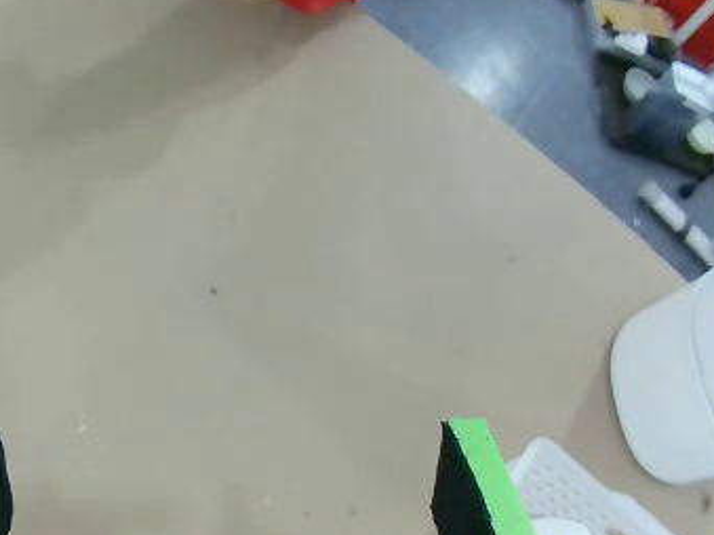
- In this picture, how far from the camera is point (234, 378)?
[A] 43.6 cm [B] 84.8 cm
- A
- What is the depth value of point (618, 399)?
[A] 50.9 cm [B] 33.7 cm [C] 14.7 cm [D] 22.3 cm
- A
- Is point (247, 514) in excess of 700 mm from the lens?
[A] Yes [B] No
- B
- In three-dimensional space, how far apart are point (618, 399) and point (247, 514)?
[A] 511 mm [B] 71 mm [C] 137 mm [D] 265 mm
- D
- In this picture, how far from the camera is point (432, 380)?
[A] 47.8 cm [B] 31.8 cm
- A
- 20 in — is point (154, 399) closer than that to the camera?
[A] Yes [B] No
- A
